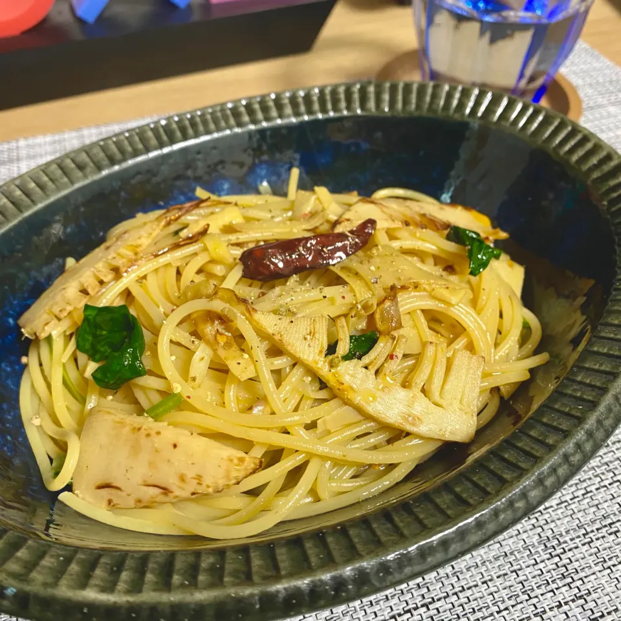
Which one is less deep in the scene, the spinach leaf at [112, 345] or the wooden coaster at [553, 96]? The nearer one is the spinach leaf.
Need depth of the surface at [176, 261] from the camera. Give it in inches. Roughly 11.3 inches.
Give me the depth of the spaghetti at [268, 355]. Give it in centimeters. It's 26.7 centimeters away.
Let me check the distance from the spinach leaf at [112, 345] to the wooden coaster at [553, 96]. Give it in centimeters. Best guess: 23.9 centimeters.
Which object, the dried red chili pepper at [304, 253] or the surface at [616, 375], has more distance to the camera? The dried red chili pepper at [304, 253] is further away.
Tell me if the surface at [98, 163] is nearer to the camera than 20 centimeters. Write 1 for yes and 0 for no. 0
